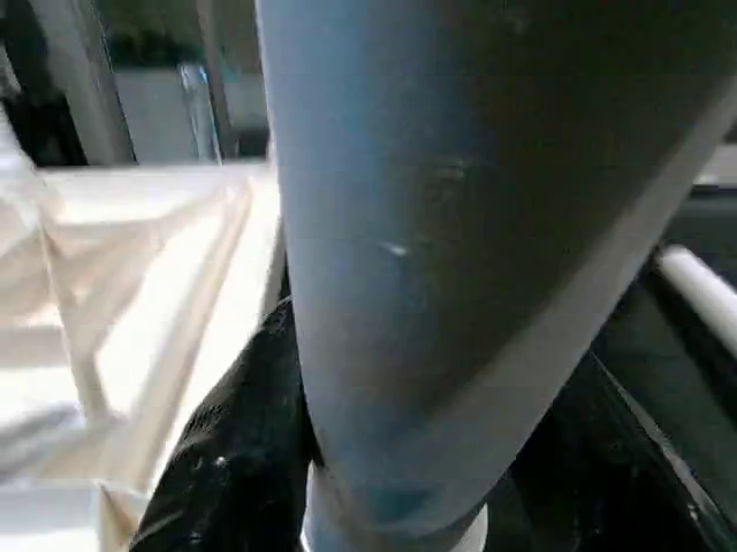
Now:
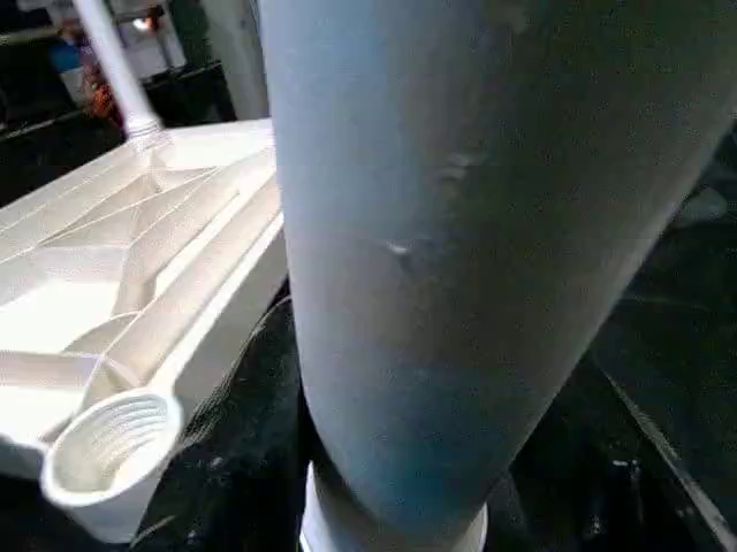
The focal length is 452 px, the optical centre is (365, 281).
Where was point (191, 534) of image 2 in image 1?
on the gripper
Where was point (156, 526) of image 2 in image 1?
on the gripper
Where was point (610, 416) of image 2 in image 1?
on the gripper
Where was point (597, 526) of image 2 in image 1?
on the gripper
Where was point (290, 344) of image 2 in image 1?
on the gripper
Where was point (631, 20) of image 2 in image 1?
on the gripper
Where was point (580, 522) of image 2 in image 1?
on the gripper
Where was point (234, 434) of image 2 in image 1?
on the gripper
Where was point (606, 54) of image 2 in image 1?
on the gripper
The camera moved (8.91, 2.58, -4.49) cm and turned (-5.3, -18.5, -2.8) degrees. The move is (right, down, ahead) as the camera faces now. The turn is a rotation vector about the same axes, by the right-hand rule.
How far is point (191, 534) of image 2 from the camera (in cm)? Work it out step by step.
In image 1: it moves with the camera, so can't triangulate
Depth by eye ≈ 5.2 cm
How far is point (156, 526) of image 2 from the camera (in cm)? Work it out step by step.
In image 1: it moves with the camera, so can't triangulate
Depth by eye ≈ 5.4 cm
